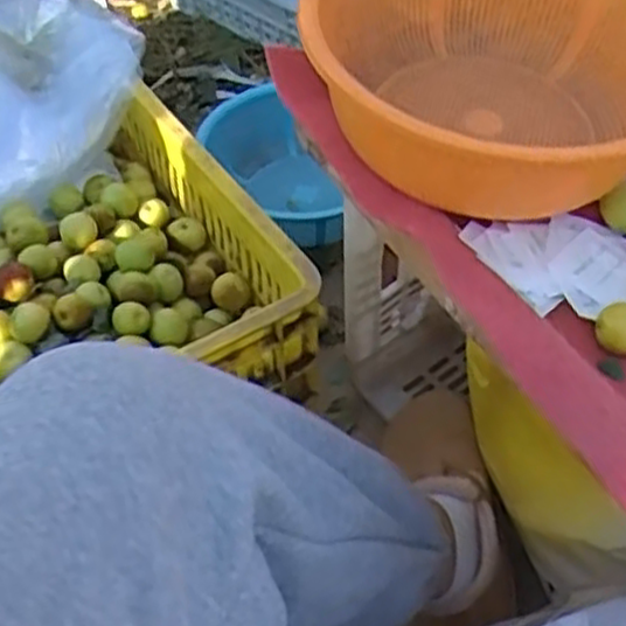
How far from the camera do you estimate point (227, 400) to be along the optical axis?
1.493ft

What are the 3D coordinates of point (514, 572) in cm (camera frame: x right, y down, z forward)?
(18.3, 23.6, 78.0)

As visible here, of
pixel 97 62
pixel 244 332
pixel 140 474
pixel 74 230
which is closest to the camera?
pixel 140 474

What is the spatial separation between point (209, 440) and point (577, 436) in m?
0.19

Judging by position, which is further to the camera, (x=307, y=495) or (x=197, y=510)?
(x=307, y=495)

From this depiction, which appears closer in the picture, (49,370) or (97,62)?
(49,370)

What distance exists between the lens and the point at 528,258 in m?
0.56

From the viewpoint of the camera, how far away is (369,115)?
50.8cm

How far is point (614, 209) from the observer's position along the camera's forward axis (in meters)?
0.58

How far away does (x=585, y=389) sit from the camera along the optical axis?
1.516 ft

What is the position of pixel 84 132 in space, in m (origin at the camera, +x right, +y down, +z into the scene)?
(-0.215, -0.170, 0.816)

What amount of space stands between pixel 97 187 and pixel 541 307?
49.8 cm

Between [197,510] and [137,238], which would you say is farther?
[137,238]

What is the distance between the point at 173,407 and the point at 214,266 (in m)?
0.41

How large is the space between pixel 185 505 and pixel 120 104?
553mm

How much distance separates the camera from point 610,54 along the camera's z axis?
0.64m

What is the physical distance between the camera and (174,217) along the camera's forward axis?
0.86 metres

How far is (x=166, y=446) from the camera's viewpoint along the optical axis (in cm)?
40.8

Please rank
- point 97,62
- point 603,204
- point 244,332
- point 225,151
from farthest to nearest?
point 225,151
point 97,62
point 244,332
point 603,204

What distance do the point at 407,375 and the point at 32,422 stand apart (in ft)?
1.99

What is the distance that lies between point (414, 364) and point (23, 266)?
16.81 inches

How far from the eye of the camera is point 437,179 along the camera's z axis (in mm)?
537

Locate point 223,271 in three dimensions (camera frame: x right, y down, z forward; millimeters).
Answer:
(-85, -39, 817)
